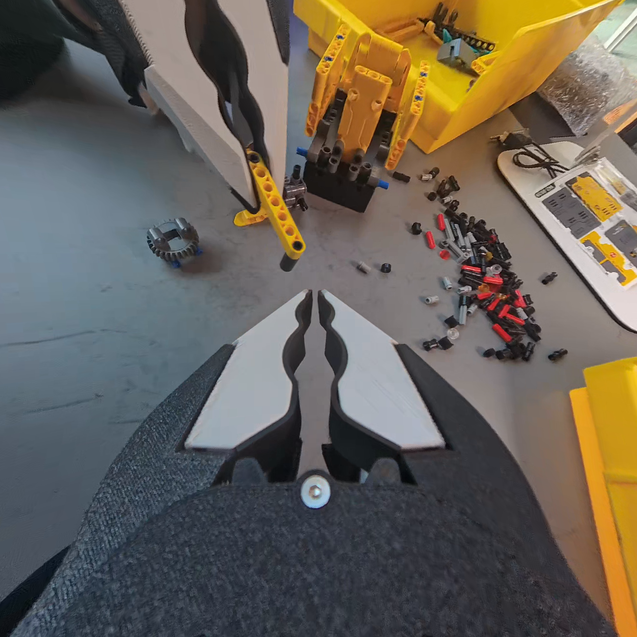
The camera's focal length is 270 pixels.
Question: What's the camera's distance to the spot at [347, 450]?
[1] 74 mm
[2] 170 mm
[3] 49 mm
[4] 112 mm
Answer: 1

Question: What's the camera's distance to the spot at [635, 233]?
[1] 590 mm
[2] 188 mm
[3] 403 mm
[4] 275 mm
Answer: 4

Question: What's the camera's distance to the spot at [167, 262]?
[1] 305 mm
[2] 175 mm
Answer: 2

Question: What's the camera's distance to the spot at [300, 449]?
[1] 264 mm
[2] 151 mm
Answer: 2

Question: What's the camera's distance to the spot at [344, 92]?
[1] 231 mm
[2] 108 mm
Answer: 1

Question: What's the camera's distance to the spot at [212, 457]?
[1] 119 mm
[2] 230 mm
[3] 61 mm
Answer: 3

